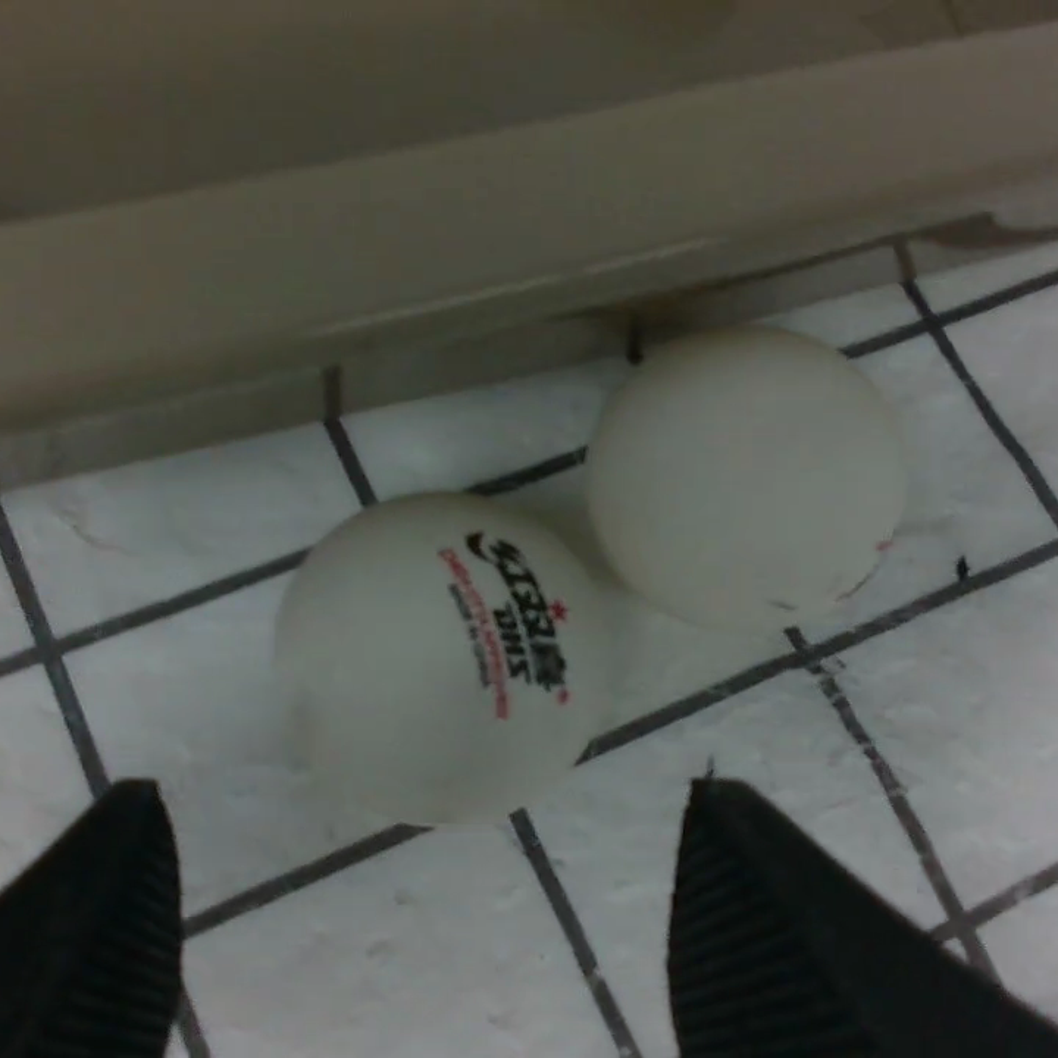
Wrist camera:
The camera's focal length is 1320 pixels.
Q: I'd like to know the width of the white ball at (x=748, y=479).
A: Roughly 4 cm
